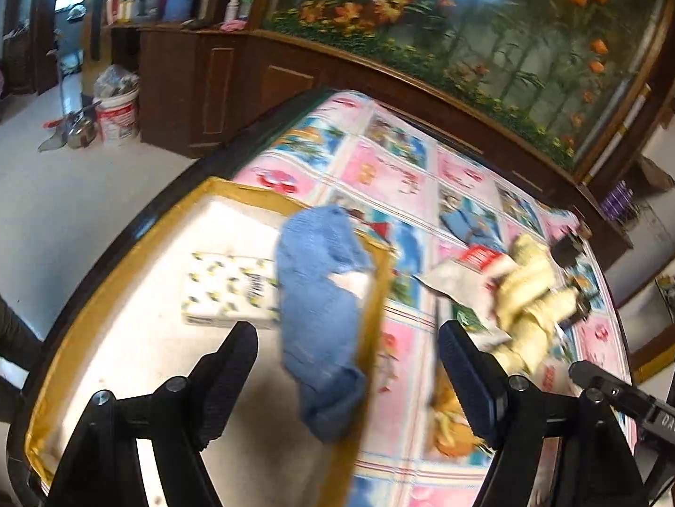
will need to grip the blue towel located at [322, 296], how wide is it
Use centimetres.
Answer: Approximately 5.7 centimetres
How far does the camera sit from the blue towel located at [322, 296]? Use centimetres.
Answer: Approximately 19.4 centimetres
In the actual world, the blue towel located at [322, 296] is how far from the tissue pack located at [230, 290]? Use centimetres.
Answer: Approximately 6.8 centimetres
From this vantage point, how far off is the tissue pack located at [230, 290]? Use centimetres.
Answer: Approximately 19.7 centimetres
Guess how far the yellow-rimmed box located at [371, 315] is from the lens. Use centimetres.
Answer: Approximately 21.9 centimetres
